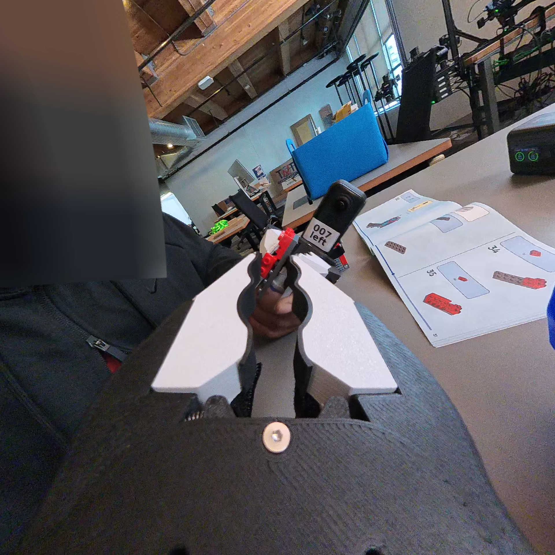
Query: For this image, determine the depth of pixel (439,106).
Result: 338.9 cm
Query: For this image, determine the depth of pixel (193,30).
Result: 356.1 cm
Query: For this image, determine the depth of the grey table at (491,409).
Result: 13.7 cm
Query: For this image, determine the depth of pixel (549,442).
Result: 11.6 cm
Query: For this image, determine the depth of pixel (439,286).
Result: 23.1 cm
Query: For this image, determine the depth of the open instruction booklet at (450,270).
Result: 23.9 cm
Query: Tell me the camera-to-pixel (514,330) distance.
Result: 16.6 cm
